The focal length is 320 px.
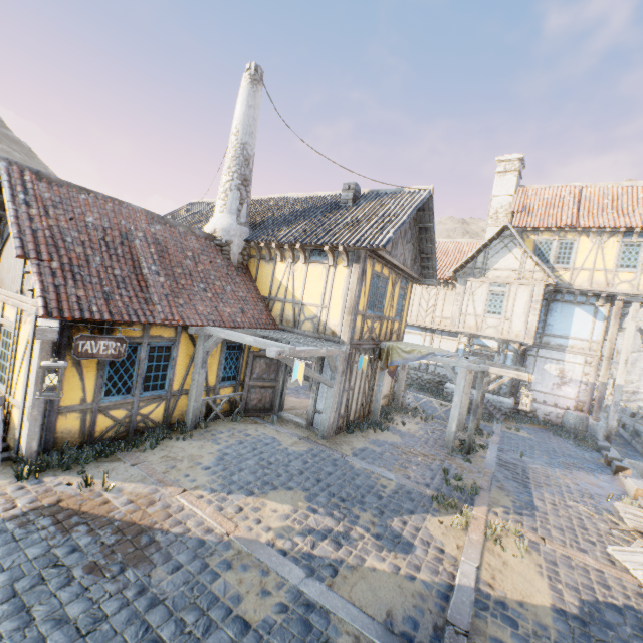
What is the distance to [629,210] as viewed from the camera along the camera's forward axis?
15477 mm

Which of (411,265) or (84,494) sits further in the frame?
(411,265)

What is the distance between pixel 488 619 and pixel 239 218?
11.8 m

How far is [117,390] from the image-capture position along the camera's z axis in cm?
729

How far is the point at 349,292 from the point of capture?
9.88 metres

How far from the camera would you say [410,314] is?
21.0m

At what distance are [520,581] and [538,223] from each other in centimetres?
1653

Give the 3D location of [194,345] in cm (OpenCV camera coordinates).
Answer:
(-349, 65, 884)

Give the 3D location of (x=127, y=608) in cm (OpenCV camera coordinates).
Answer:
(-230, 339, 380)

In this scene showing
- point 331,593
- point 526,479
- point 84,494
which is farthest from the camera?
point 526,479

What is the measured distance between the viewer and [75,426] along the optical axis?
22.0ft

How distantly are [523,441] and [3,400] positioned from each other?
1637cm

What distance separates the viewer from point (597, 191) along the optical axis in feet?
55.4

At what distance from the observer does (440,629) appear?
4211 millimetres

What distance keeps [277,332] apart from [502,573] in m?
7.80

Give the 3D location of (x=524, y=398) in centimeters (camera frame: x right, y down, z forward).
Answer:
(626, 237, 990)

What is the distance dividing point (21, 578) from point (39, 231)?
227 inches

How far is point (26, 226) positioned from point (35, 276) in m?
1.18

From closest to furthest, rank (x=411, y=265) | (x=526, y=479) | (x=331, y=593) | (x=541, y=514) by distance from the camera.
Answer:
1. (x=331, y=593)
2. (x=541, y=514)
3. (x=526, y=479)
4. (x=411, y=265)

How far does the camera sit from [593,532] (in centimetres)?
713

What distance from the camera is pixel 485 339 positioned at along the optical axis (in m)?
17.5

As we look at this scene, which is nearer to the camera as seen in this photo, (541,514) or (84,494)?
(84,494)

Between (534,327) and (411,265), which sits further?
(534,327)
